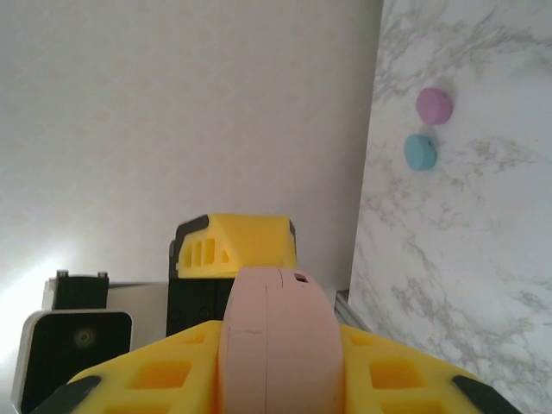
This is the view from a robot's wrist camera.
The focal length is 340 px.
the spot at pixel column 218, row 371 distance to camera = 69 millimeters
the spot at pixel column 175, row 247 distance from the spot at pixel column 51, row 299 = 63 millimeters
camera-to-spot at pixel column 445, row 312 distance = 472 millimeters
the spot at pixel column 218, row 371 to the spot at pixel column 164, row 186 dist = 666 millimeters
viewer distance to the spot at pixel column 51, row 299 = 161 millimeters
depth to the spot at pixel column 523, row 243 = 360 millimeters
